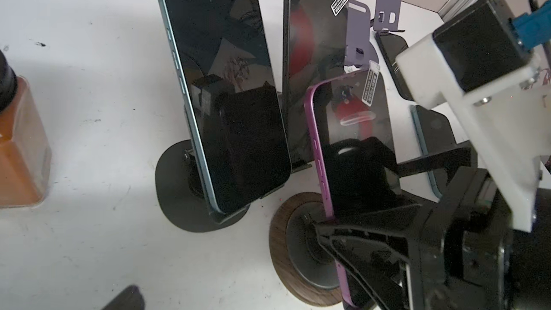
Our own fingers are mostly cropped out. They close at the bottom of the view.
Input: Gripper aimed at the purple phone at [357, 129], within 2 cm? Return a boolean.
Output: False
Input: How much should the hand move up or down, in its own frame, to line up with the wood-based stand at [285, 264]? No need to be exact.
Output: Down by 11 cm
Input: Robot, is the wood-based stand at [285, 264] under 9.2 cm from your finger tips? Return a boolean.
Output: False
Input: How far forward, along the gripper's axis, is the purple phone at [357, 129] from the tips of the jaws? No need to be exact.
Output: ~11 cm
